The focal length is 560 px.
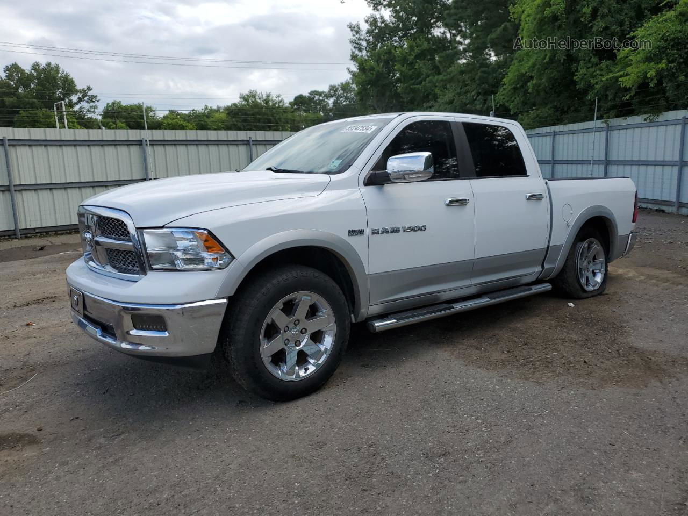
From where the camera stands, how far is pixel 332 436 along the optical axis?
3223 millimetres

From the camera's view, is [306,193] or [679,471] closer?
[679,471]

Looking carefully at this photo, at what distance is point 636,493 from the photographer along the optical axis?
260 centimetres

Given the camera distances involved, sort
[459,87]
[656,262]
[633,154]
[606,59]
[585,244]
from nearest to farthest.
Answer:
[585,244] → [656,262] → [633,154] → [606,59] → [459,87]

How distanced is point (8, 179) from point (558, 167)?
1602 cm

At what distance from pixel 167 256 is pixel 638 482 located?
271 cm

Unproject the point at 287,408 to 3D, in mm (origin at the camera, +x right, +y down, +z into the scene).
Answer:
(-358, 961, 3590)

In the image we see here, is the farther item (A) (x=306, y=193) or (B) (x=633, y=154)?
(B) (x=633, y=154)

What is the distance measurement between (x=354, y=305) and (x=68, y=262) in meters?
7.14

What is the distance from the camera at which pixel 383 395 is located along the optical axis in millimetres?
3748

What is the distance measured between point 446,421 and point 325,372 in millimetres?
864

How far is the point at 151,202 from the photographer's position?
3.36 meters

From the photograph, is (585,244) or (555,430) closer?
(555,430)

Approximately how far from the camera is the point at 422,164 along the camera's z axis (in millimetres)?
3840

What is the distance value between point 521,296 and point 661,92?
51.7ft

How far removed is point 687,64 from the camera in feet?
51.1

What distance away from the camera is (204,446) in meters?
3.16

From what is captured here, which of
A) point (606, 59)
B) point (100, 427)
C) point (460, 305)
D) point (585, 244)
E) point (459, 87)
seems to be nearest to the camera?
point (100, 427)

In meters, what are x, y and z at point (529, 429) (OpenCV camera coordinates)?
(1.06, 0.98, 3.22)

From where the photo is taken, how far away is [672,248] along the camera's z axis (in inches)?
364

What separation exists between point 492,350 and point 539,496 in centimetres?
202

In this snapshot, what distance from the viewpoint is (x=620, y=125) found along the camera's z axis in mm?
15656

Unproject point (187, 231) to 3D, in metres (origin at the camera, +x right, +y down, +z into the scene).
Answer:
(-0.90, -0.15, 3.24)
